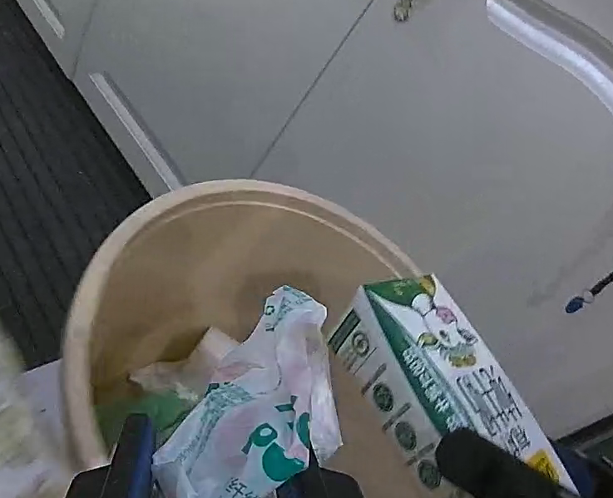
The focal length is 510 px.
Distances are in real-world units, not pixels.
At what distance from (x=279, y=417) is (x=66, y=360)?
135 mm

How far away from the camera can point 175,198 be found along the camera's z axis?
279 millimetres

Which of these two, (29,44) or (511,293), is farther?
(29,44)

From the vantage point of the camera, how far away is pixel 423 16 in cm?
43.3

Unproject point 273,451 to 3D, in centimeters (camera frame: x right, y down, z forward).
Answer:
(-0.6, 3.9, 9.4)

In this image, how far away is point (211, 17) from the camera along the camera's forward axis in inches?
23.62

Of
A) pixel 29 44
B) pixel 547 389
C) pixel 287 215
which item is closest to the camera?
pixel 287 215

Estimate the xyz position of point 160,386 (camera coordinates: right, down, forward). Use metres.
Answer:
(-0.130, 0.123, 0.435)

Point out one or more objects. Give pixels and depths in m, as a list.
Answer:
- crumpled plastic wrapper (258, 424): 0.097 m

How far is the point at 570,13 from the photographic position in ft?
1.142

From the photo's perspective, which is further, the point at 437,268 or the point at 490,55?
the point at 437,268

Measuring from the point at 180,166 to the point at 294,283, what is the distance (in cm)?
41.1

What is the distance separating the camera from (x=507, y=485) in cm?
14.1

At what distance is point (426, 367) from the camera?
0.178 m

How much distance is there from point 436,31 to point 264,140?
0.840 ft

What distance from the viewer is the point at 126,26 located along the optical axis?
716mm

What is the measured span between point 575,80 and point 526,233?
0.142 meters

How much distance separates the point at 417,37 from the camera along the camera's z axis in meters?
0.444
